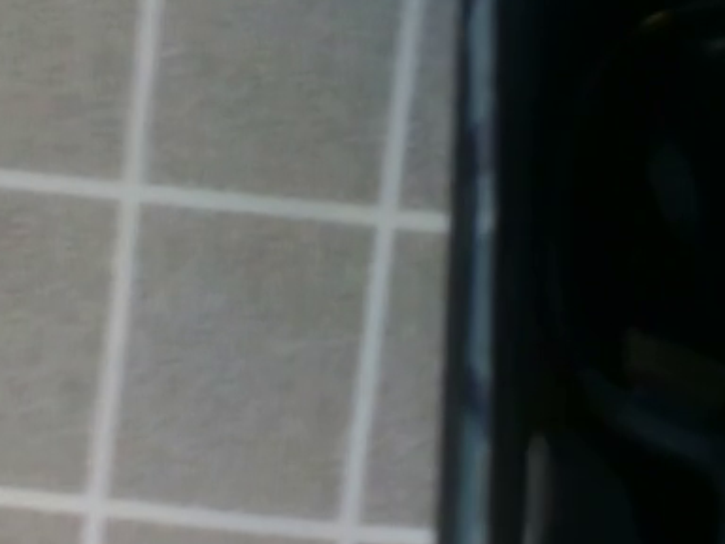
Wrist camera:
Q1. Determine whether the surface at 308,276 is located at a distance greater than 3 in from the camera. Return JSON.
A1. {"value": true}

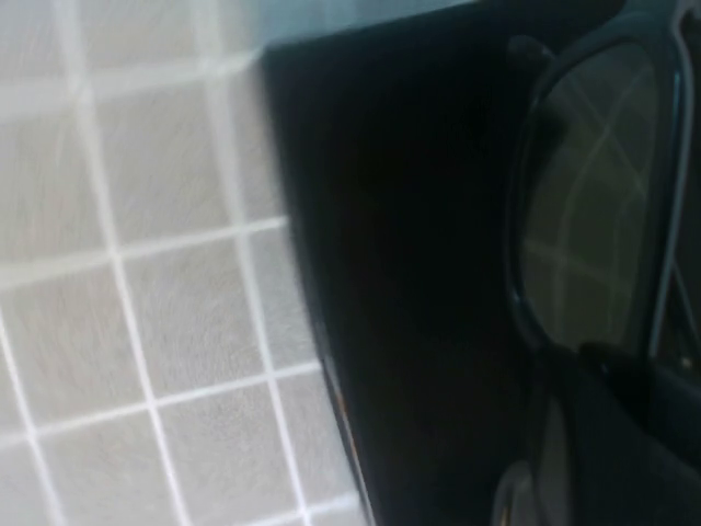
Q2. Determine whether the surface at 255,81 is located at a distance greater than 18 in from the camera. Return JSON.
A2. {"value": false}

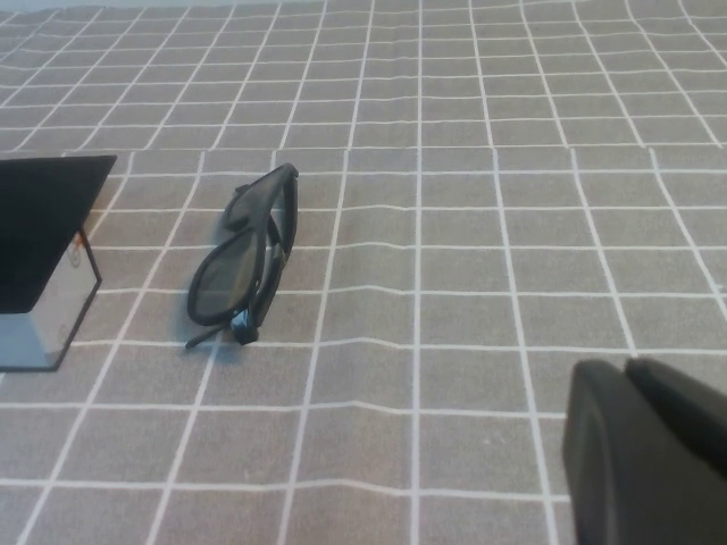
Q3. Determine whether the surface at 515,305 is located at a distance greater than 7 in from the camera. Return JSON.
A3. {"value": true}

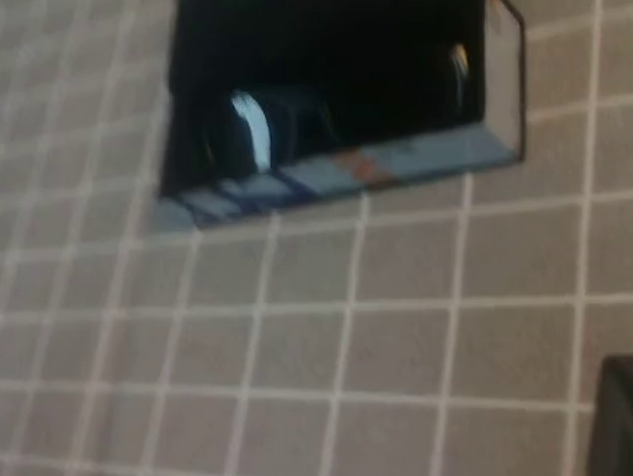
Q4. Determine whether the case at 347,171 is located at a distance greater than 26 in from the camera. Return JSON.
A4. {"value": false}

